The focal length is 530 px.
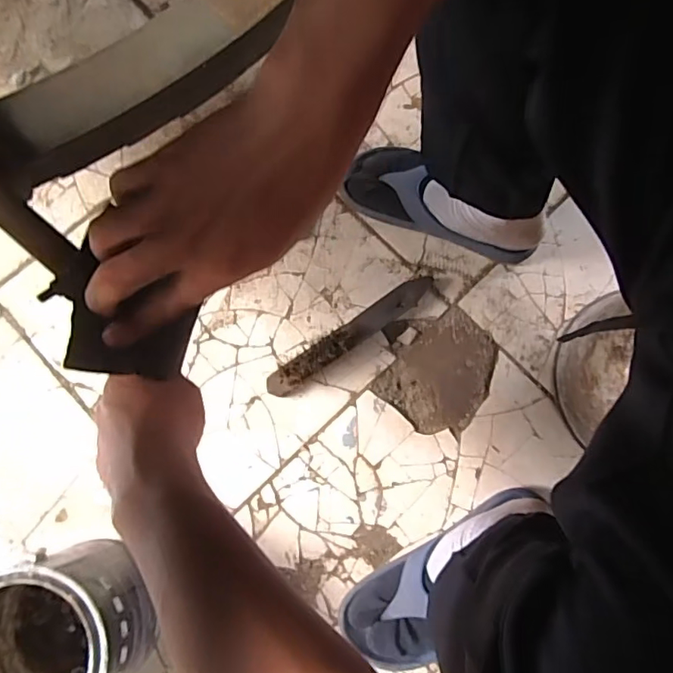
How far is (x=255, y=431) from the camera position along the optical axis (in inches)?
24.76

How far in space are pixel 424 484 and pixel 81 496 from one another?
39.1cm

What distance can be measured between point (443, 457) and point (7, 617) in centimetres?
48.8

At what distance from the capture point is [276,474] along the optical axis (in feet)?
2.022

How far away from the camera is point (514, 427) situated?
0.612 m

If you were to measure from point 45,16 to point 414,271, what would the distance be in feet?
2.063

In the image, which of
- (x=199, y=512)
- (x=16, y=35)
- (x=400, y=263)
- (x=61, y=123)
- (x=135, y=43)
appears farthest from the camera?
(x=16, y=35)

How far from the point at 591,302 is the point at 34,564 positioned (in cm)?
63.6

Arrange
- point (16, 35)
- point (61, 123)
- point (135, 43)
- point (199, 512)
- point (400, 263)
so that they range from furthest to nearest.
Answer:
point (16, 35) → point (400, 263) → point (135, 43) → point (61, 123) → point (199, 512)

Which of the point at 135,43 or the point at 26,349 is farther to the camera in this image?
the point at 26,349

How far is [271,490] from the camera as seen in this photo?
0.613m

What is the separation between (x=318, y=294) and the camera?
0.665 m

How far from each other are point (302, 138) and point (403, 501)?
467 mm

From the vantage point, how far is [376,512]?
0.603m

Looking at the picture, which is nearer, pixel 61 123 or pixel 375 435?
pixel 61 123

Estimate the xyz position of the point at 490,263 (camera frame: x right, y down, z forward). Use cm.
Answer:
(19.4, -9.2, 65.8)

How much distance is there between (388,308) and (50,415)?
0.419m

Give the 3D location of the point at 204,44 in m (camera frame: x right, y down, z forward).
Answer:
(-0.108, -0.240, 0.438)

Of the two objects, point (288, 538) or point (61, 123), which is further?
point (288, 538)

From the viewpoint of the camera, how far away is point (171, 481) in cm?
26.8

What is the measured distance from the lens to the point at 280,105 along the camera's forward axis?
0.233 meters

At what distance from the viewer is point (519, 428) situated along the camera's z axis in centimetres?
61.1

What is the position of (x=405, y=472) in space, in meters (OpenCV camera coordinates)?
(0.080, 0.157, 0.612)
